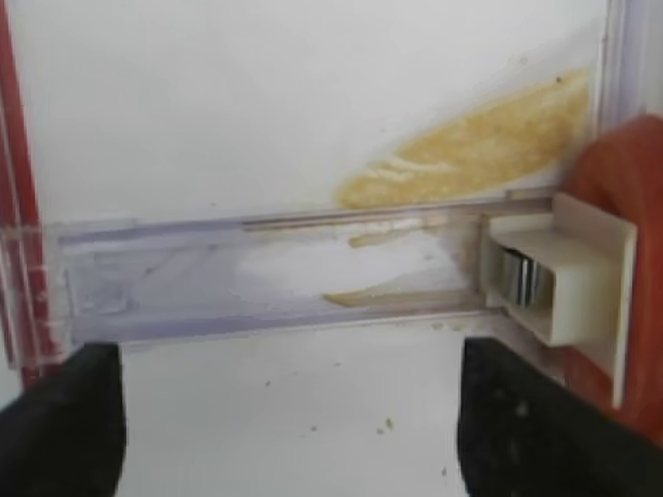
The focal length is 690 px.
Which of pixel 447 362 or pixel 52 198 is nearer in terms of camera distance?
pixel 52 198

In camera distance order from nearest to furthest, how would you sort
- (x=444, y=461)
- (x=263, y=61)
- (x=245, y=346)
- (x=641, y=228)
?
(x=641, y=228), (x=263, y=61), (x=245, y=346), (x=444, y=461)

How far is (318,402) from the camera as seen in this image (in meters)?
0.211

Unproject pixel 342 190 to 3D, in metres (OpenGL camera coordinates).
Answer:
(0.003, 0.016, -0.193)

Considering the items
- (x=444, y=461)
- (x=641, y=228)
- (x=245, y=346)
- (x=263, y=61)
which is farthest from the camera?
(x=444, y=461)

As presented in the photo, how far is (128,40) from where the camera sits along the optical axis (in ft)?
0.563

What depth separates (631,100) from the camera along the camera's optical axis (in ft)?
0.649

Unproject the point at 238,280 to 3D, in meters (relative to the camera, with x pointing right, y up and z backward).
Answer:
(-0.027, -0.009, -0.195)

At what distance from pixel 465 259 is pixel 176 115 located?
9.2cm

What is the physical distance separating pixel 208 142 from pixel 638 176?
105 mm

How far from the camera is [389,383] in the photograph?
21.3 cm

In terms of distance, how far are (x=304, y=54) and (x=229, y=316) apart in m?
0.077

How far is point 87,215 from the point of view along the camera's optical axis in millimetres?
183

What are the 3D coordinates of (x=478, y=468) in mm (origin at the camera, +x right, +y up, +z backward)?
(23, -35, -113)

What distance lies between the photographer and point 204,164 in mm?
184

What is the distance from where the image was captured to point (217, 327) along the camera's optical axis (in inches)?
7.82

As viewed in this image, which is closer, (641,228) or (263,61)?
(641,228)

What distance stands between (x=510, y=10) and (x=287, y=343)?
0.364ft

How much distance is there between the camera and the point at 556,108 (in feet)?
0.642

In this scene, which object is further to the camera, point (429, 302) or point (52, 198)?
point (429, 302)

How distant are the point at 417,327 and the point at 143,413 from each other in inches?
3.36

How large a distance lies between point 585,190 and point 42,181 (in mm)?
142

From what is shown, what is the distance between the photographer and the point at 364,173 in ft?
0.632
